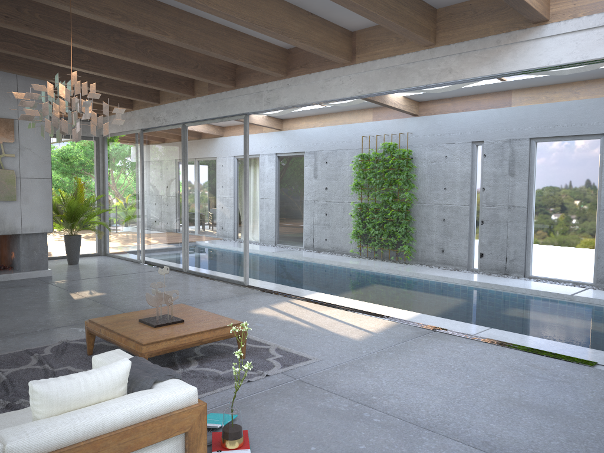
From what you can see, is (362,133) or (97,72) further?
(362,133)

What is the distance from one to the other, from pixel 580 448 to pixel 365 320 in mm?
3233

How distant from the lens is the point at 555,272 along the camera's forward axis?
904cm

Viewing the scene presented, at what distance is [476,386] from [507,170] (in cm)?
620

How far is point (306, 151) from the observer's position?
13.1 m

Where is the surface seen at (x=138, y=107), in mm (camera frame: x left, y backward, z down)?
(3243, -10401, -2363)

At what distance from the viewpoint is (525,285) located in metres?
8.60

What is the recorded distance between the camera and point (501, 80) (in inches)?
352

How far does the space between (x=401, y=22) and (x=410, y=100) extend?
5631 millimetres

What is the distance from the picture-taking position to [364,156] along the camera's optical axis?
11504 millimetres

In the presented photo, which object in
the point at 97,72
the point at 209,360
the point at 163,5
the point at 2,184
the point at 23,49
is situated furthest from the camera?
the point at 2,184

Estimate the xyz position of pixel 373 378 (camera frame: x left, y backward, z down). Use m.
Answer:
(-0.60, -4.38, 1.28)

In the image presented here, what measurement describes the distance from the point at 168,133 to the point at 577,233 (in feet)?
24.5

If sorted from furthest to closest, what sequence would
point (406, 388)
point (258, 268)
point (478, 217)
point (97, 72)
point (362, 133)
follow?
point (362, 133) → point (258, 268) → point (478, 217) → point (97, 72) → point (406, 388)

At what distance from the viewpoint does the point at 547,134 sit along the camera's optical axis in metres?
8.97

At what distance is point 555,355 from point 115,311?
16.6 feet

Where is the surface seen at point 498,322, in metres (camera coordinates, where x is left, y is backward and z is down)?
(-2.44, -6.49, 1.20)

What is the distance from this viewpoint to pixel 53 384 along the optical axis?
250 centimetres

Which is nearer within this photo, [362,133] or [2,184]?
[2,184]

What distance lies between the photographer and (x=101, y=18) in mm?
5490

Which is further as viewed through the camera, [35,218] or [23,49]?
[35,218]

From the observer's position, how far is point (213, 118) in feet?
28.8

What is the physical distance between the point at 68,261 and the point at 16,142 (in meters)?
2.79
